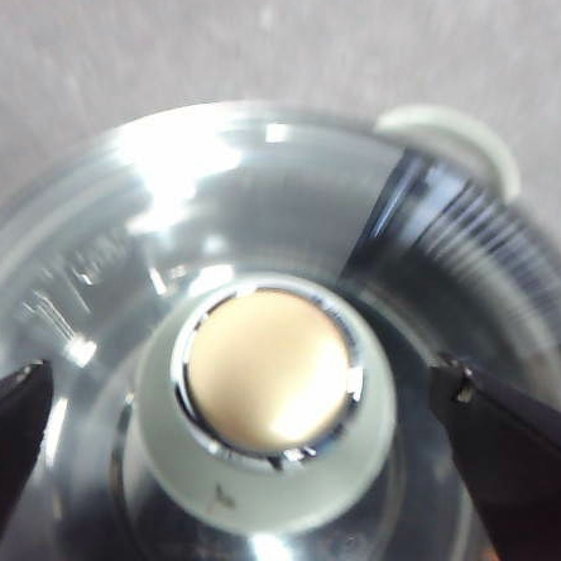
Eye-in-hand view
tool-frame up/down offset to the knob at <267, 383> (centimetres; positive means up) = -0.2
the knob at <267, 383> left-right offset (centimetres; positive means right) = 0.5
